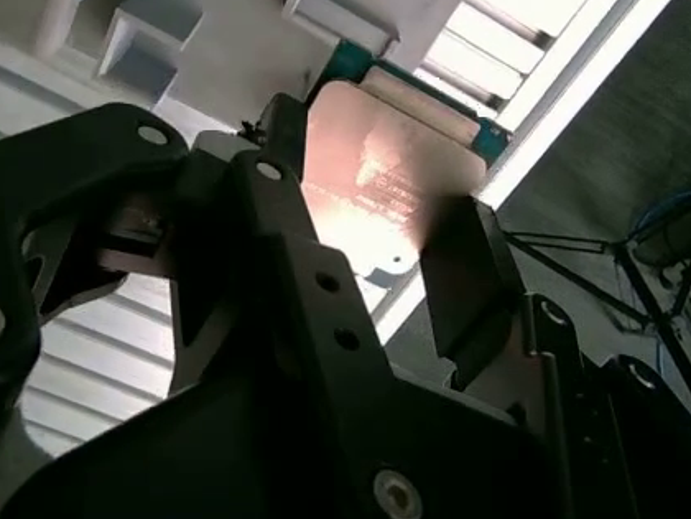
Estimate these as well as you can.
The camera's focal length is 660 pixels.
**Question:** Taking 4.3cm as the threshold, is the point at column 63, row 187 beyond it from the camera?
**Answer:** Yes.

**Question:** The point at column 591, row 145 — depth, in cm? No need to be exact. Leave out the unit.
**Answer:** 130

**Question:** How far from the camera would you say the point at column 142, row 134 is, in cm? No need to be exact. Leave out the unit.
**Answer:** 10

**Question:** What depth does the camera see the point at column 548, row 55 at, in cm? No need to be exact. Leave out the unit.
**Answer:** 33

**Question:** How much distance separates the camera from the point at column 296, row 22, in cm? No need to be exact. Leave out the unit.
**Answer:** 31

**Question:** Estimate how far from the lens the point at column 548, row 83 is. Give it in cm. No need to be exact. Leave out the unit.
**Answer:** 34

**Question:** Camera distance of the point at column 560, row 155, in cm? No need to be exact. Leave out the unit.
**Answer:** 131

